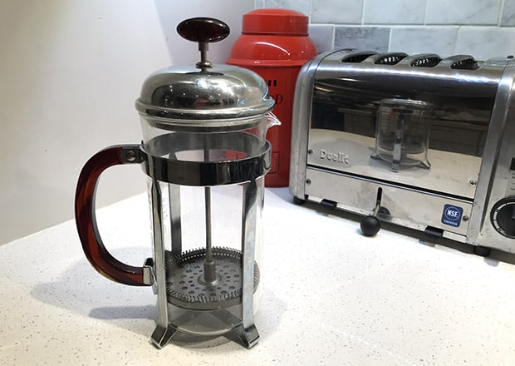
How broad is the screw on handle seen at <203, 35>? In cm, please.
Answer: 3.8 cm
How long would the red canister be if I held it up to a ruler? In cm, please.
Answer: 22.7 cm
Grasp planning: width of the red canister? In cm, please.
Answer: 11.4 cm
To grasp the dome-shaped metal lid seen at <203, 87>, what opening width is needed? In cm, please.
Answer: 8.9 cm
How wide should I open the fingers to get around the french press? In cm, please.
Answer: 14.7 cm
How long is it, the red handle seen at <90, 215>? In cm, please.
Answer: 10.2 cm
